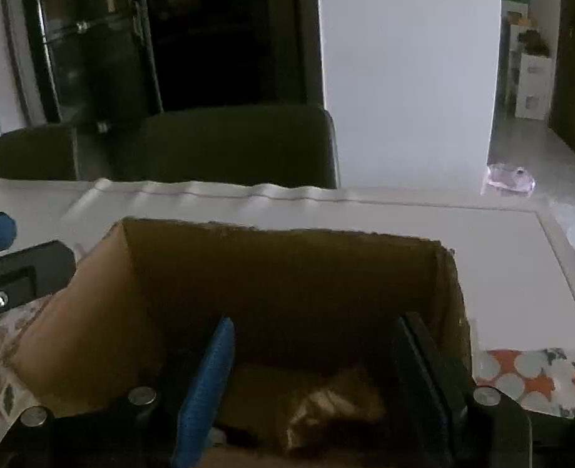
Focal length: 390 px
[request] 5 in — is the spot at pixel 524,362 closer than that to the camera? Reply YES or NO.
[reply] NO
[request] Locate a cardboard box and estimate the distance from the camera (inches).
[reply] 283,262, 9.9 in
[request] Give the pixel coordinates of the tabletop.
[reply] 515,225
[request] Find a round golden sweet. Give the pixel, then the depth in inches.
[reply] I can't spot any round golden sweet.
